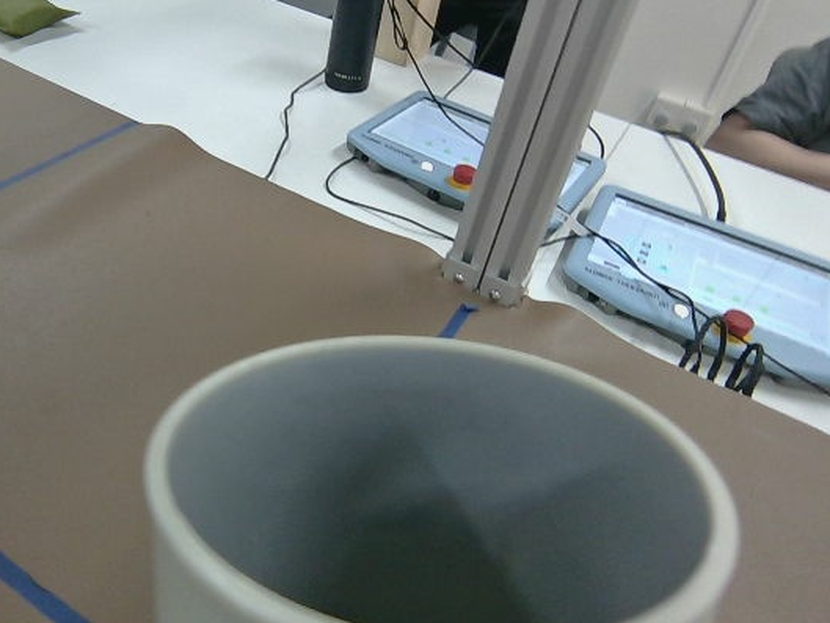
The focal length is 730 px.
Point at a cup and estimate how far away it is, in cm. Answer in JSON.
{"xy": [364, 491], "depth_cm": 15.2}
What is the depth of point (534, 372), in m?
0.139
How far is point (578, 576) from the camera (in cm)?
13.8
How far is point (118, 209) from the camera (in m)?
0.631
